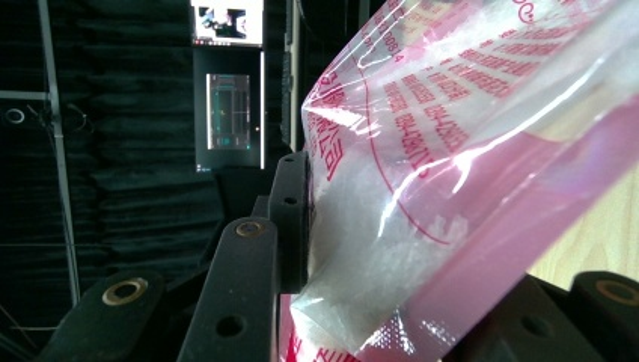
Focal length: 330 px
Report the depth value at the spot at pixel <243, 67>. Give it in cm. Tell me briefly.
Close to 161.0 cm.
Given the spot at pixel <127, 49> and the spot at pixel <165, 334>, return the one farther from the camera. Tell me briefly.
The spot at pixel <127, 49> lies farther out.
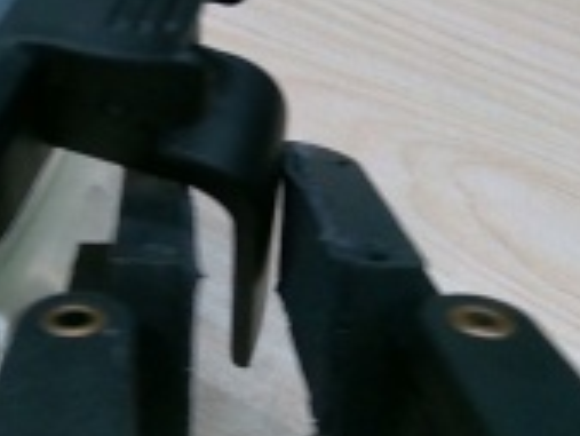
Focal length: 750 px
Report the depth value at the spot at pixel <358, 8>. Give it in cm. Tell me briefly.
Close to 22.4 cm.
Given the spot at pixel <482, 80> and the spot at pixel <156, 327>, return the one farther from the camera. Tell me briefly.
The spot at pixel <482, 80> lies farther out.
